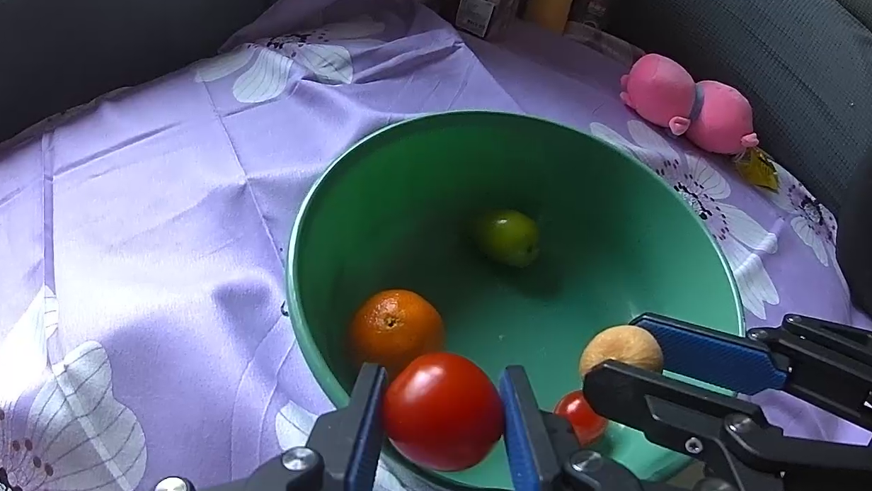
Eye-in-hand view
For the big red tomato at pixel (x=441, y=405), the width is three centimetres.
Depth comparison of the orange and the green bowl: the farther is the green bowl.
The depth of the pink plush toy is forty-two centimetres.
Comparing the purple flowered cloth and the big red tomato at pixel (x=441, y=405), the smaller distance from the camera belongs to the big red tomato.
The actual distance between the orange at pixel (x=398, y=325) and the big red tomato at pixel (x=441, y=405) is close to nine centimetres.
